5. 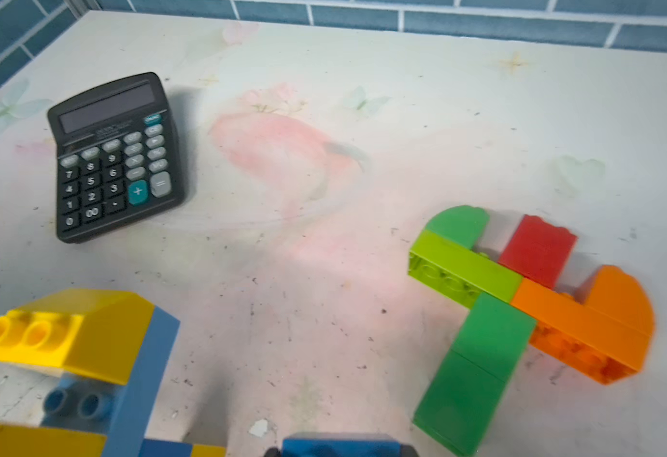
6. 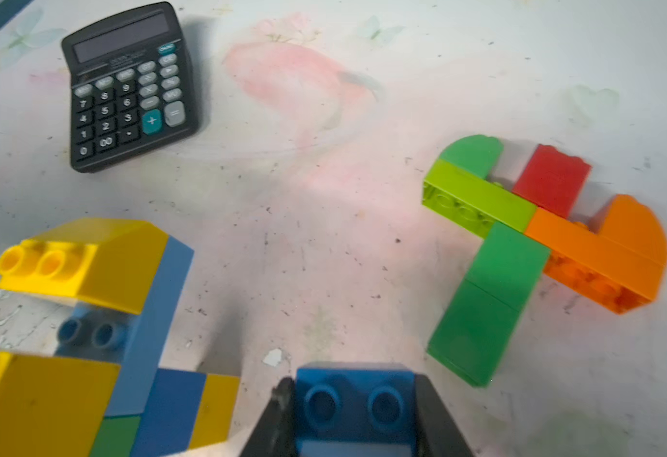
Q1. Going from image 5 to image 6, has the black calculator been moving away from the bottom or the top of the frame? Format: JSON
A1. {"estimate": "the bottom"}

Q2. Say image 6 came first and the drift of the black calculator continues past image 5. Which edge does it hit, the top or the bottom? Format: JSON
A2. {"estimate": "the bottom"}

